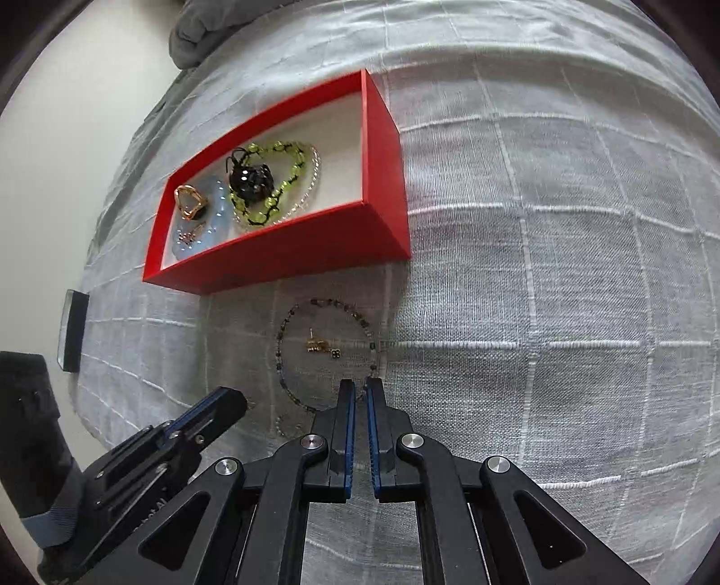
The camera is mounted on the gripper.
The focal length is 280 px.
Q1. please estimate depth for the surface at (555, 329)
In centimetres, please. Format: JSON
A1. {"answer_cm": 10.6}

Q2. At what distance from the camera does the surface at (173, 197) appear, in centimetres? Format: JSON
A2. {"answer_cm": 17.4}

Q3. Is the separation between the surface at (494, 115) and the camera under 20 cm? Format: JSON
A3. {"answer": true}

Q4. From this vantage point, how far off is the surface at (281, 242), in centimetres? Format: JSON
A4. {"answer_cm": 11.4}

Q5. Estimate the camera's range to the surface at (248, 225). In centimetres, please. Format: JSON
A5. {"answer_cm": 13.6}

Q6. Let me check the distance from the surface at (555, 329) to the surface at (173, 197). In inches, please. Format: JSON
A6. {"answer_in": 10.8}

